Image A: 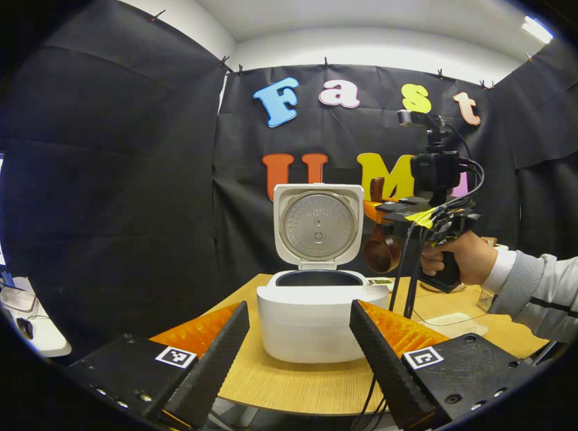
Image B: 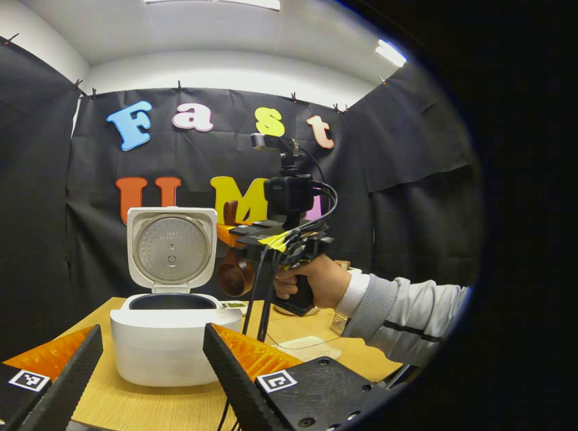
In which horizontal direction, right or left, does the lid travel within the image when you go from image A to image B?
Left.
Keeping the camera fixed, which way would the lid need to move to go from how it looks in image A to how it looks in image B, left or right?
Left.
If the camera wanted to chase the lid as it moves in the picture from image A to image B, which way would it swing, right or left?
Left.
